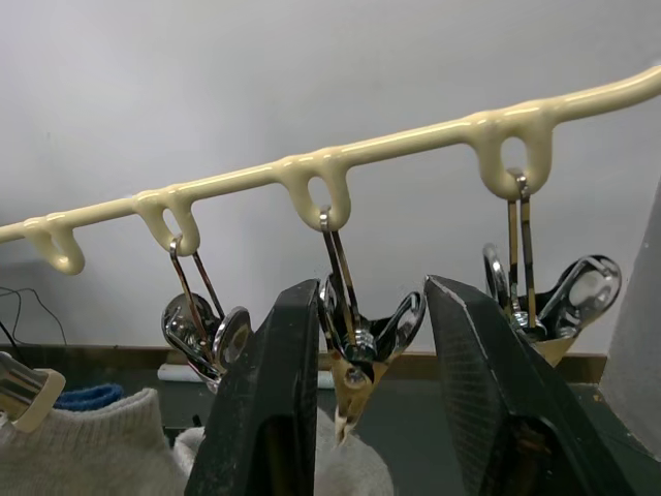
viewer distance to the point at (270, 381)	7 centimeters.
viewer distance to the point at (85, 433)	16 centimeters.
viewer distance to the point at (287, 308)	8 centimeters.
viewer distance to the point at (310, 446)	7 centimeters.
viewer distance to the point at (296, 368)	7 centimeters.
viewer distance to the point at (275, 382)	7 centimeters.
